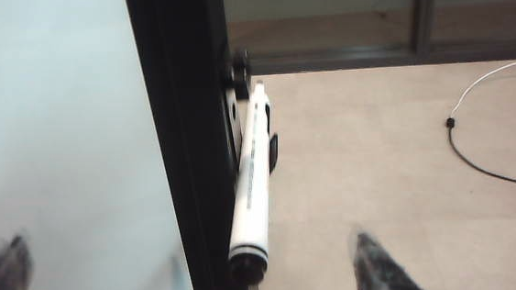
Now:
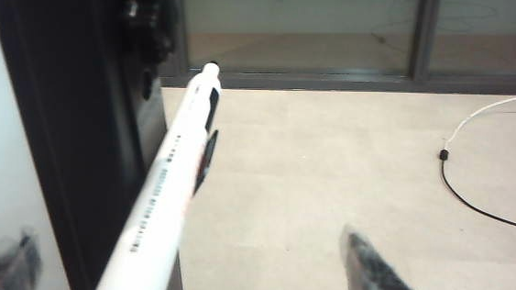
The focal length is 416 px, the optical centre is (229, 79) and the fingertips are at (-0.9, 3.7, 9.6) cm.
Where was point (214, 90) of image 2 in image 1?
[266, 104]
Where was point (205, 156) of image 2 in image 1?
[271, 153]
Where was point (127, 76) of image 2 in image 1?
[228, 109]
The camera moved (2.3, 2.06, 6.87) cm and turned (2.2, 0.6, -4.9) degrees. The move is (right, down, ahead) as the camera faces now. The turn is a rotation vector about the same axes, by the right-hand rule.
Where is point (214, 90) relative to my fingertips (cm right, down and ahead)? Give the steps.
Same point in image 1: (266, 104)
Lens distortion: small
Corrected for the turn = (266, 104) rotated by (-2.2, -0.6, 4.9) degrees = (259, 123)
Parallax in x = 259 - 214 = 45 px
Pixels from centre = 259 - 229 = 30 px
Depth = (focal length * move right - pixels from centre * move ahead) / parallax = (416 * 2.3 - 30 * 6.87) / 45 = (956.8 - 206.1) / 45 = 750.7 / 45 = 16.7 cm
Right of the camera = (x - centre x) * depth / focal length = (214 - 229) * 16.7 / 416 = -0.6 cm
Down from the camera = (y - centre y) * depth / focal length = (90 - 79) * 16.7 / 416 = 0.4 cm
From the fingertips = (right, down, depth) - fingertips = (-0.6, 0.4, 16.7) - (-0.9, 3.7, 9.6) = (0.3, -3.3, 7.1) cm
Between the fingers? no
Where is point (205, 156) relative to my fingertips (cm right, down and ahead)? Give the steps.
Same point in image 1: (271, 153)
Lens distortion: small
Corrected for the turn = (271, 153) rotated by (-2.2, -0.6, 4.9) degrees = (260, 173)
Parallax in x = 260 - 205 = 55 px
Pixels from centre = 260 - 229 = 31 px
Depth = (focal length * move right - pixels from centre * move ahead) / parallax = (416 * 2.3 - 31 * 6.87) / 55 = (956.8 - 212.97) / 55 = 743.83 / 55 = 13.5 cm
Right of the camera = (x - centre x) * depth / focal length = (205 - 229) * 13.5 / 416 = -0.8 cm
Down from the camera = (y - centre y) * depth / focal length = (156 - 79) * 13.5 / 416 = 2.5 cm
From the fingertips = (right, down, depth) - fingertips = (-0.8, 2.5, 13.5) - (-0.9, 3.7, 9.6) = (0.1, -1.2, 3.9) cm
Between the fingers? no
